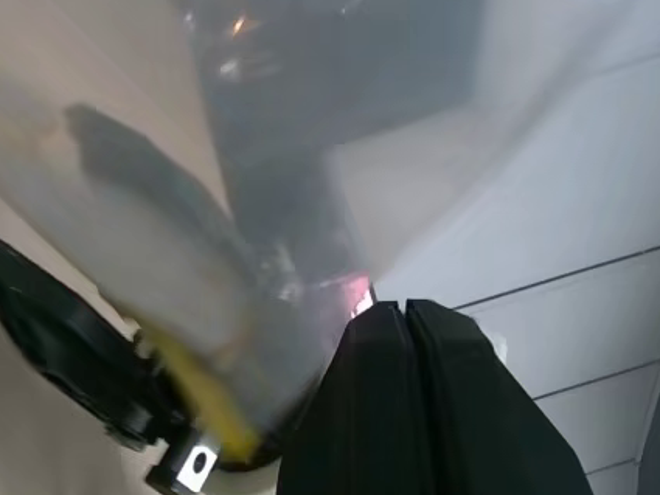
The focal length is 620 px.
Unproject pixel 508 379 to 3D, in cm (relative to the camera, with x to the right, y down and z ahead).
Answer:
(2.1, 1.6, 7.2)

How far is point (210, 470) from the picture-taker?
180mm

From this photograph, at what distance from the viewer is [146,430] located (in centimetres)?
17.4

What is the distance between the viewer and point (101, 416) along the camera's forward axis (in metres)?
0.174

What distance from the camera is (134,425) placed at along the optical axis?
0.565 ft

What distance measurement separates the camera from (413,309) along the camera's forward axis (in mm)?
86

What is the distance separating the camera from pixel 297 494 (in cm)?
6.1

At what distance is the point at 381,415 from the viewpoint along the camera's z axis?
6.6 cm

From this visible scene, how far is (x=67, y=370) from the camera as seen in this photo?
16.6 centimetres

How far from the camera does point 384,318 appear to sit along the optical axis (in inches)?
3.35

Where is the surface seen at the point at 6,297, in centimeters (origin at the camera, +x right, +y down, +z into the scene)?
(-8.4, 1.3, 16.4)

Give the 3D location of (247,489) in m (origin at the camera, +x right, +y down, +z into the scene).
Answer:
(-0.024, 0.071, 0.179)
